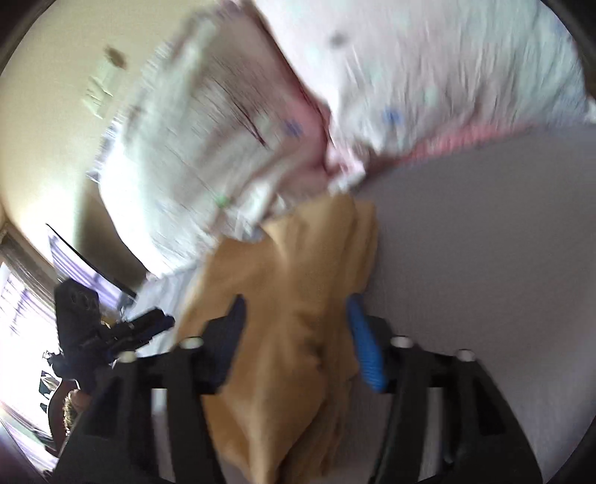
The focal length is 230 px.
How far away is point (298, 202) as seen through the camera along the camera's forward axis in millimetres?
285

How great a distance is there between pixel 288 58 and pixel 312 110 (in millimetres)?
77

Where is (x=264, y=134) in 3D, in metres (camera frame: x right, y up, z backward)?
(-0.039, 0.132, -0.252)

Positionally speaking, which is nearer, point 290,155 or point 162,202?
point 290,155

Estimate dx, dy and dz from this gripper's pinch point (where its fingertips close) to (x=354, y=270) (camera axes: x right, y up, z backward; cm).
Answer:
(4.0, 1.7, -3.4)

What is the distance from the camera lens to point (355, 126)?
218mm

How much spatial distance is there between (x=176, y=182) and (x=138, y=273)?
0.748 metres

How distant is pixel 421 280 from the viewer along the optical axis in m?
0.160

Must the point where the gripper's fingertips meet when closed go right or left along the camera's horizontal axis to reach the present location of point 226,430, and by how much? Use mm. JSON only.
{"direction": "left", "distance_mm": 52}

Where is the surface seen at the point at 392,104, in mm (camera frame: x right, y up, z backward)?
(93, 135, -180)

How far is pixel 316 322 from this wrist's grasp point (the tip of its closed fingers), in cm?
1.4

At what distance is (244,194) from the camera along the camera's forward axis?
291mm

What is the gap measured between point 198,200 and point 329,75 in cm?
23.3

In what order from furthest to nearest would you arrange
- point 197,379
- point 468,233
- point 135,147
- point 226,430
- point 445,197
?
point 135,147, point 445,197, point 468,233, point 226,430, point 197,379

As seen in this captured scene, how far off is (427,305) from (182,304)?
1.235 feet

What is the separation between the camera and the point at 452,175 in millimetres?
192

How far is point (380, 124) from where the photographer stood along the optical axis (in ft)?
0.666

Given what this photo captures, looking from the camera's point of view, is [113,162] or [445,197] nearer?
[445,197]

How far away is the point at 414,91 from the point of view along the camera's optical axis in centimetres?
15.9

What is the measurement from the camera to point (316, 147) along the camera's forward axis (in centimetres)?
27.3

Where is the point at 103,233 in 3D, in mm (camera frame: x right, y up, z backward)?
(-759, 40, -664)

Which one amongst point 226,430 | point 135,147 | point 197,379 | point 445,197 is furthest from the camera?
point 135,147

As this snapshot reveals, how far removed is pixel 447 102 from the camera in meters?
0.156

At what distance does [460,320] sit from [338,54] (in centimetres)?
24.4

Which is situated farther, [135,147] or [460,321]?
[135,147]

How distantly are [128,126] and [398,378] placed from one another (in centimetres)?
41.8

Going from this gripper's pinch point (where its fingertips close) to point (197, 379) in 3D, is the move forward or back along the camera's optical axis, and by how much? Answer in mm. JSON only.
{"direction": "back", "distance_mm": 67}
